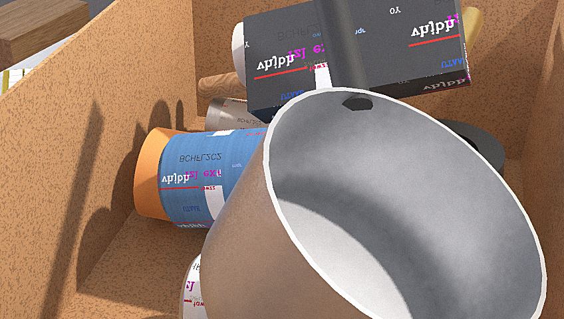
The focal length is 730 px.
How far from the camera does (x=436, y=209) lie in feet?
1.55

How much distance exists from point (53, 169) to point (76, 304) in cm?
13.3

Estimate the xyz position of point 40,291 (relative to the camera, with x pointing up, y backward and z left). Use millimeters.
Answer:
(-105, -581, 192)

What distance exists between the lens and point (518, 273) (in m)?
0.41

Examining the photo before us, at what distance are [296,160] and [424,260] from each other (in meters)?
0.11

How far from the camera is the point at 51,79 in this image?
55.1 cm

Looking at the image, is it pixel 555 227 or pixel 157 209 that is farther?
pixel 157 209

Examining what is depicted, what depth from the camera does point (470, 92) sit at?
2.669 ft

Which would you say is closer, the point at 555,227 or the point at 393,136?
the point at 393,136

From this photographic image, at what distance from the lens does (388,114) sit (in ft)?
1.47

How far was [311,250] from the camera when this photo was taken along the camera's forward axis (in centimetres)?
45.9

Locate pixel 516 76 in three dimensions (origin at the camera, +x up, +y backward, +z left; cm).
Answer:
(9.0, -79.1, -25.3)

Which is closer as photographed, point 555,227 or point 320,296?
point 320,296

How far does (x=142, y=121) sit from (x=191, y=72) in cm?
14.9

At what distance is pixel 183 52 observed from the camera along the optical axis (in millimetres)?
833

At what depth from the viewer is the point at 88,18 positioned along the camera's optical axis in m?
2.31

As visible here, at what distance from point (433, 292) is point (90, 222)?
1.061 ft
